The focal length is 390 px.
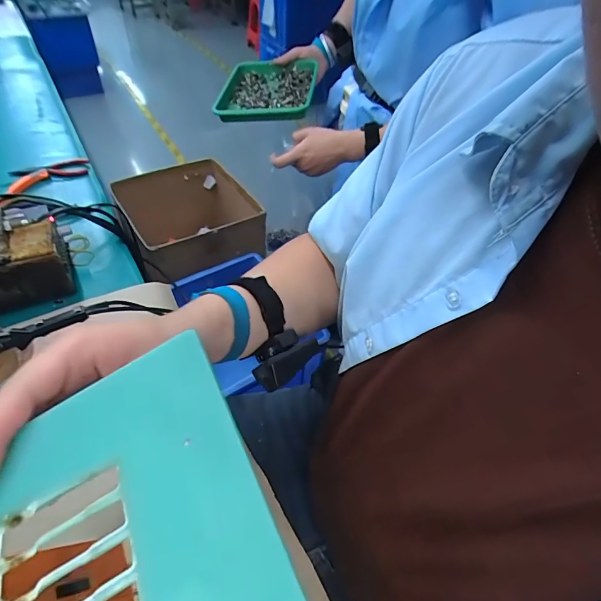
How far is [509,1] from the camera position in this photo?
0.414m

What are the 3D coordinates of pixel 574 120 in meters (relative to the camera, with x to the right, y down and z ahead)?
(0.121, -0.079, 0.172)

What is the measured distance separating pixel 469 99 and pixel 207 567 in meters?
0.286

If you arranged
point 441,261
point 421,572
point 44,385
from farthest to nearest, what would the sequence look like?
point 421,572, point 441,261, point 44,385

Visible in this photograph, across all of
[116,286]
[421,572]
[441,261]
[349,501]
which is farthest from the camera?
[116,286]

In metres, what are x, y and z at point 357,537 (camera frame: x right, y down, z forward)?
(0.050, 0.210, 0.345)

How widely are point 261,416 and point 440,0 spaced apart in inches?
23.14

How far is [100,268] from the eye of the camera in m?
0.559

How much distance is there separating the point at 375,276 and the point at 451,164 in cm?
9.4

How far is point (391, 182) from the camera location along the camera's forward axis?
0.301 m

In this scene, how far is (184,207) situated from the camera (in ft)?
5.232

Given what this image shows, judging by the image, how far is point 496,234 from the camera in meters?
0.215

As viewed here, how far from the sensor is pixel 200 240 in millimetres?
1222

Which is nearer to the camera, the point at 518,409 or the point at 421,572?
the point at 518,409

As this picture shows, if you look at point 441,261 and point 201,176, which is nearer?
point 441,261

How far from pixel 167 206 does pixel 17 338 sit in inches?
49.53

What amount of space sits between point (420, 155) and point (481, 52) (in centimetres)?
6.8

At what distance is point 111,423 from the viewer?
0.641 feet

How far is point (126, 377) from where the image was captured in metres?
0.208

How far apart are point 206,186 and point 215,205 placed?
0.103 m

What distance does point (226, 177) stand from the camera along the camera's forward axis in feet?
5.191

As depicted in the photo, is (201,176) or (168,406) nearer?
(168,406)

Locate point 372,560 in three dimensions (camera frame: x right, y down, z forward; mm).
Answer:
(61, 220, 330)
